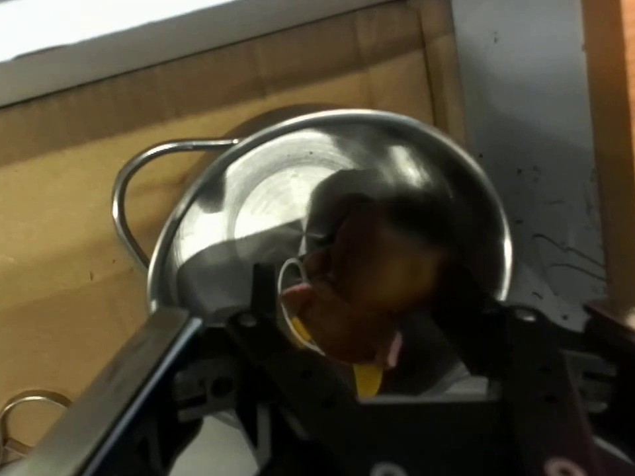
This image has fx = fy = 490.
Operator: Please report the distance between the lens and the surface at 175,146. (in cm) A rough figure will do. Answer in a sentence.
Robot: I'd say 17 cm.
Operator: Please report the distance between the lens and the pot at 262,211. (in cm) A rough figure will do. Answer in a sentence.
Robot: I'd say 19 cm.
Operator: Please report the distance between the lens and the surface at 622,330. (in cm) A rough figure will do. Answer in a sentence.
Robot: I'd say 12 cm.
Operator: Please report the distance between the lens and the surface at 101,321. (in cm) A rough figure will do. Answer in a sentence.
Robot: I'd say 20 cm.
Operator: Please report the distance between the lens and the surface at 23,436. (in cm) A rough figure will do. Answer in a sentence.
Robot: I'd say 20 cm.
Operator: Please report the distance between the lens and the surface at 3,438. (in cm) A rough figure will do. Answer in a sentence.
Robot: I'd say 20 cm.
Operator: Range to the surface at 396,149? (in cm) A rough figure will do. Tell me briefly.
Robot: 18 cm.
